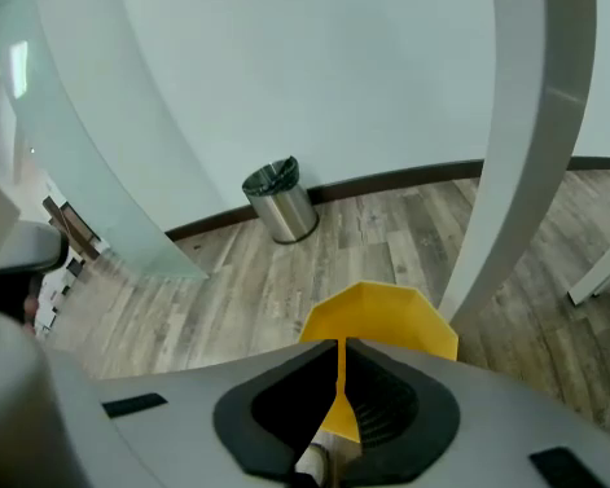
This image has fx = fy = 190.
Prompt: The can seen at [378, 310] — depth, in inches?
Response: 12.6in.

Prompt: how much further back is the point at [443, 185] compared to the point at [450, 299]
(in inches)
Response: 19.5in.

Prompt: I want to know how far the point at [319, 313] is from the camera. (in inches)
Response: 12.1in.

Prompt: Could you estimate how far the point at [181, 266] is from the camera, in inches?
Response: 35.4in.

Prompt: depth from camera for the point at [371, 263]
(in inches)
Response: 25.3in.

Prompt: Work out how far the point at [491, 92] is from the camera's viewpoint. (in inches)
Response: 17.3in.

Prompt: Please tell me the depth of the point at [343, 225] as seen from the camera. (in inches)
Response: 32.3in.

